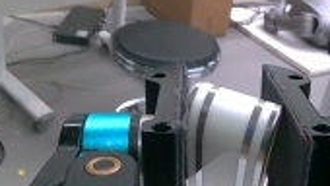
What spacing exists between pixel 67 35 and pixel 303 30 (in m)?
1.297

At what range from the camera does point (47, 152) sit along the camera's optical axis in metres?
1.425

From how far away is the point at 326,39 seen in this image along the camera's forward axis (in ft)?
7.579

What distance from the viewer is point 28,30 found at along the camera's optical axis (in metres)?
2.221

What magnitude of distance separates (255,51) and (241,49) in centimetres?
7.8

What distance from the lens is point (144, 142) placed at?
8.2 cm

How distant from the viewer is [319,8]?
91.13 inches

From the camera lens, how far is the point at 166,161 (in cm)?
8.2

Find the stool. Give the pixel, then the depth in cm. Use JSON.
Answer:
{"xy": [166, 49], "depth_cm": 117.9}

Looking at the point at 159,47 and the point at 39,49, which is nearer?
the point at 159,47

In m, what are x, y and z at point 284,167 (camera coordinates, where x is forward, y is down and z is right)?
(0.089, 0.016, 0.025)

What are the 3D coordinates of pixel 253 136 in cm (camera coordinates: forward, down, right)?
(9.2, 1.0, 2.0)

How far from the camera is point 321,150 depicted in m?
0.077

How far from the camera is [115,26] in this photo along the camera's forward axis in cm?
199.2

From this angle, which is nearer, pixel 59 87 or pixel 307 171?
pixel 307 171

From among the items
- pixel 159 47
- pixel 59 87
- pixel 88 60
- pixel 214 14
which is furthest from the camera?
pixel 214 14

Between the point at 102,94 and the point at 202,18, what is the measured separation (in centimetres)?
85.1

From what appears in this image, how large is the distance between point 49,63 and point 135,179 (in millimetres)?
1960
